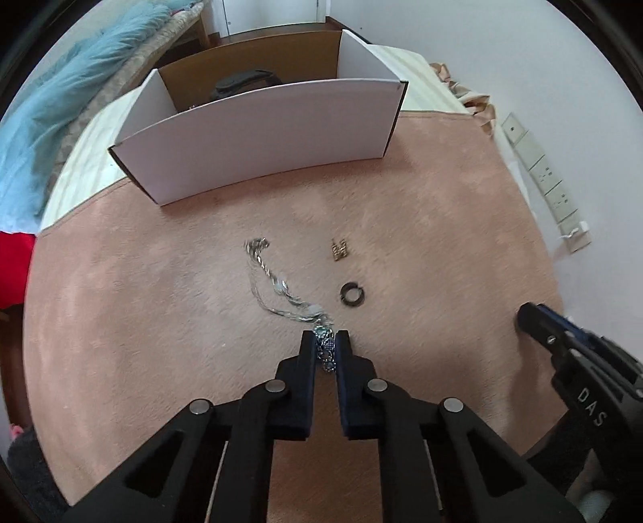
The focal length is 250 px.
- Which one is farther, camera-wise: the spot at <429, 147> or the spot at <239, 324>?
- The spot at <429, 147>
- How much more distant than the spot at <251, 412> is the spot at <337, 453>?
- ~4.7 centimeters
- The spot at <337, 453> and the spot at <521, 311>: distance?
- ~14.8 centimeters
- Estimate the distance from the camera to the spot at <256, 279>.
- ~14.1 centimeters
